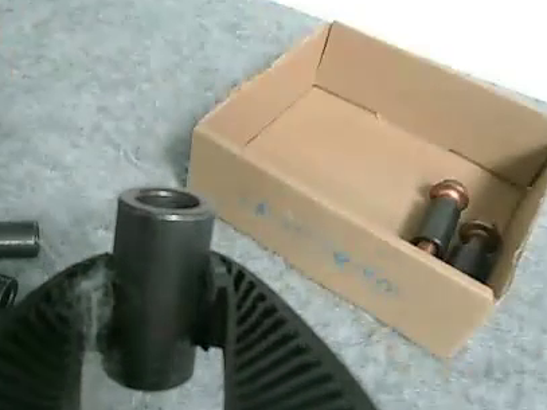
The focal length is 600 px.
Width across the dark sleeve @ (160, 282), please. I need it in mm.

18

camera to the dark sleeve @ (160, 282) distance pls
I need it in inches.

4.3

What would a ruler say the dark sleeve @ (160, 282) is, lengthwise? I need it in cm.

3.9

